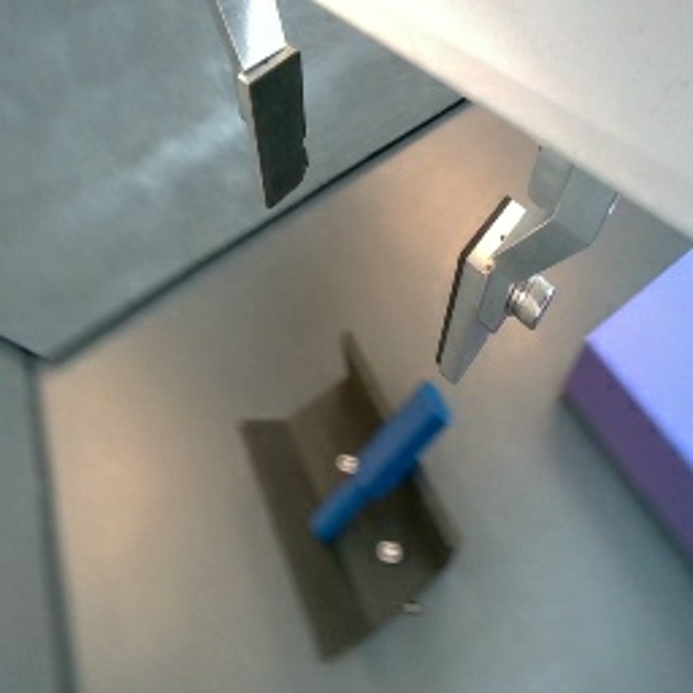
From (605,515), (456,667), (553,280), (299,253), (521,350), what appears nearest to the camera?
(456,667)

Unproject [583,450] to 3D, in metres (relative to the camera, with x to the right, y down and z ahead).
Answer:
(0.164, 0.053, 0.282)

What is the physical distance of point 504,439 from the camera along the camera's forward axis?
11.44 inches

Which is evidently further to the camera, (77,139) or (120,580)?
(77,139)

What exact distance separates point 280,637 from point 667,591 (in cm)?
22.9

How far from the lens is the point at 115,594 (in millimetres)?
277

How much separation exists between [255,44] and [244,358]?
0.224 metres

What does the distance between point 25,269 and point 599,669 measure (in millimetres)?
453

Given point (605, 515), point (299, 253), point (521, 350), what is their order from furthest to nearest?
point (299, 253) → point (521, 350) → point (605, 515)

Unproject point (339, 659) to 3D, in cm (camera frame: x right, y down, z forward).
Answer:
(0.1, 13.9, 24.8)

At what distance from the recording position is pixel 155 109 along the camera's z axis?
0.356 metres

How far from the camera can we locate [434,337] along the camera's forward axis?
0.329 meters

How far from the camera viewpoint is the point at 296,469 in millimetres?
282

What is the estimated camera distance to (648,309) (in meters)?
0.258

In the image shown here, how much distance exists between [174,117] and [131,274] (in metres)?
0.108

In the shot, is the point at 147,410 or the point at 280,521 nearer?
the point at 280,521

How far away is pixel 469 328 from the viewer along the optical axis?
114mm

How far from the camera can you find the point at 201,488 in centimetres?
29.9

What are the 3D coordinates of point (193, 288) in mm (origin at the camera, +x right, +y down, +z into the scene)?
(-129, -38, 374)

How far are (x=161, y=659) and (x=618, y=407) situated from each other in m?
0.302

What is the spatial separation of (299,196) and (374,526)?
0.777 feet

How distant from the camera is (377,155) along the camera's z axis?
41.7 cm

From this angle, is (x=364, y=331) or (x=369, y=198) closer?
(x=364, y=331)
